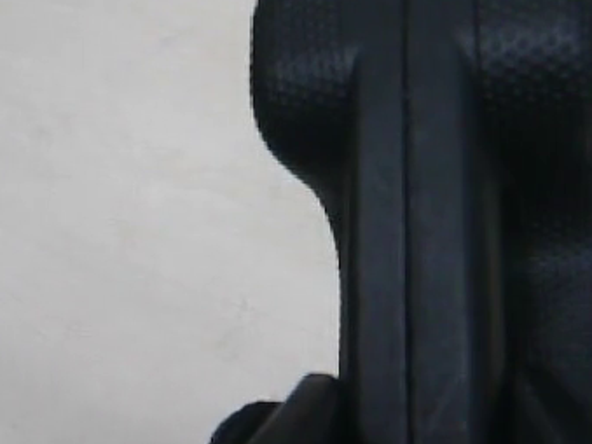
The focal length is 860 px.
Prompt: The spot at pixel column 444, row 98 and the spot at pixel column 63, row 74: how much farther off is the second one? No need to be exact. Use a full sentence.
Response: The depth gap between the spot at pixel column 444, row 98 and the farther spot at pixel column 63, row 74 is 13 in.

